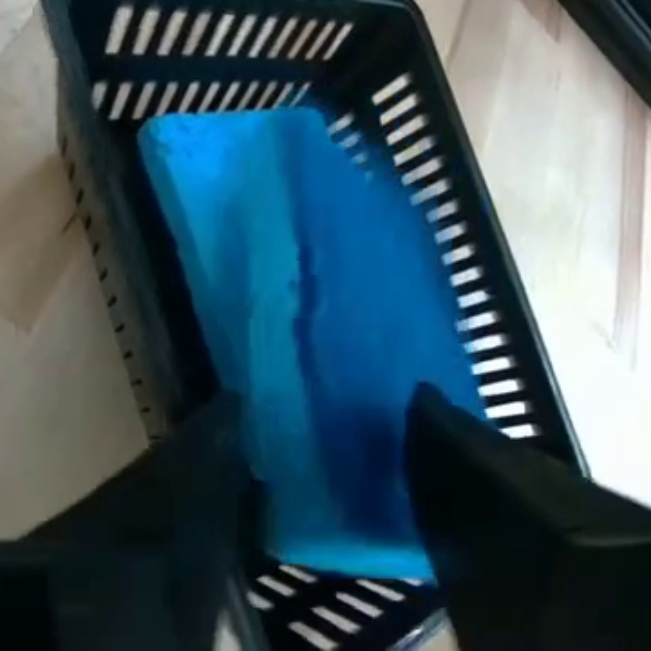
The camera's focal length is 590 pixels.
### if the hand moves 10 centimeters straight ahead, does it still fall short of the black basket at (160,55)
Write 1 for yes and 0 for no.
0

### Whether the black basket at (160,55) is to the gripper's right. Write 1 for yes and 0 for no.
0

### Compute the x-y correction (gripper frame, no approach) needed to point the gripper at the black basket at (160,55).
left: 3.8 centimeters, up: 6.6 centimeters

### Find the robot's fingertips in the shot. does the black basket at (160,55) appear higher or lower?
higher

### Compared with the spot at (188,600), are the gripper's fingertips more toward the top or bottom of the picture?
top

